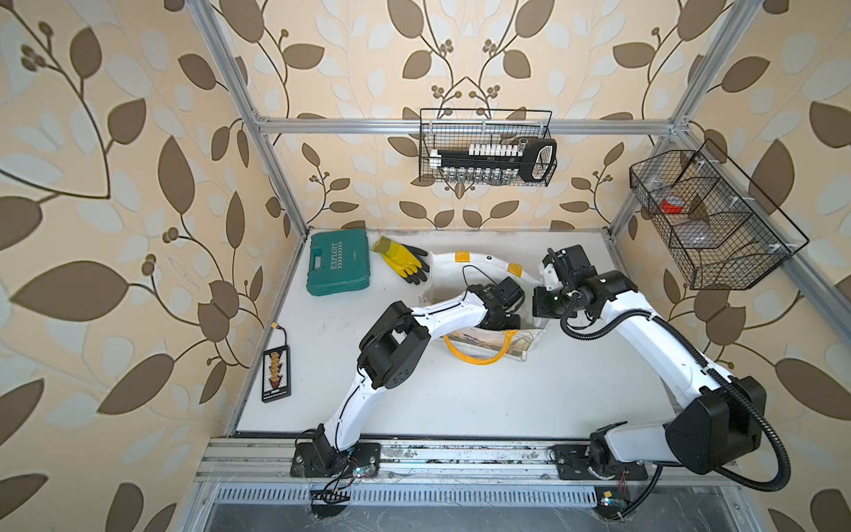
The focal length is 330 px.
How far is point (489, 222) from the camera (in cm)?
123.3
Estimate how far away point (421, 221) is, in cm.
123.1
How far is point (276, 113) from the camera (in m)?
0.930
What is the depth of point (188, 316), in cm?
71.6
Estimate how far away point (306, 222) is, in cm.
124.7
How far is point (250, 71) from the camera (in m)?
0.848
